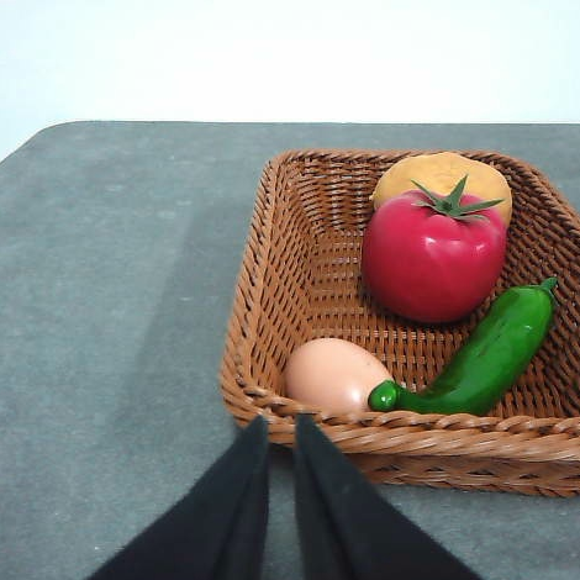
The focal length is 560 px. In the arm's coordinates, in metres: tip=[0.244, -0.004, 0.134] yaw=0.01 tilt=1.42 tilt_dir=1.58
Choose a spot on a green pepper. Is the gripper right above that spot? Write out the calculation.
Green pepper: at (485, 367)
Spot straight below the gripper: below the picture
Error right in the picture: about 0.093 m
Error up in the picture: about 0.121 m
Picture right, in the arm's axes = (cos(yaw), sin(yaw)) = (cos(0.01), sin(0.01)) = (1.000, 0.010)
Picture up, in the arm's axes = (-sin(yaw), cos(yaw)) = (-0.010, 1.000)
Move = error right * picture right + error up * picture up = 0.093 * (1.000, 0.010) + 0.121 * (-0.010, 1.000) = (0.092, 0.122) m
Goal = tip + move = (0.244, -0.004) + (0.092, 0.122) = (0.336, 0.118) m
Distance to move = sqrt(0.092^2 + 0.122^2) = 0.153 m
Lined up (within 0.02 m)? 0.153 >= 0.02, so no
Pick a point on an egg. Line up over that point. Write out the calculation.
Egg: at (331, 375)
Spot straight below the gripper: below the picture
Error right in the picture: about 0.019 m
Error up in the picture: about 0.100 m
Picture right, in the arm's axes = (cos(yaw), sin(yaw)) = (cos(0.01), sin(0.01)) = (1.000, 0.010)
Picture up, in the arm's axes = (-sin(yaw), cos(yaw)) = (-0.010, 1.000)
Move = error right * picture right + error up * picture up = 0.019 * (1.000, 0.010) + 0.100 * (-0.010, 1.000) = (0.018, 0.100) m
Goal = tip + move = (0.244, -0.004) + (0.018, 0.100) = (0.262, 0.096) m
Distance to move = sqrt(0.018^2 + 0.100^2) = 0.102 m
Lined up already (within 0.02 m)? 0.102 >= 0.02, so no
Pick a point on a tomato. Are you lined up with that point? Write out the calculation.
Tomato: at (433, 256)
Spot straight below the gripper: below the picture
Error right in the picture: about 0.077 m
Error up in the picture: about 0.171 m
Picture right, in the arm's axes = (cos(yaw), sin(yaw)) = (cos(0.01), sin(0.01)) = (1.000, 0.010)
Picture up, in the arm's axes = (-sin(yaw), cos(yaw)) = (-0.010, 1.000)
Move = error right * picture right + error up * picture up = 0.077 * (1.000, 0.010) + 0.171 * (-0.010, 1.000) = (0.075, 0.172) m
Goal = tip + move = (0.244, -0.004) + (0.075, 0.172) = (0.319, 0.168) m
Distance to move = sqrt(0.075^2 + 0.172^2) = 0.188 m
Lined up (within 0.02 m)? 0.188 >= 0.02, so no
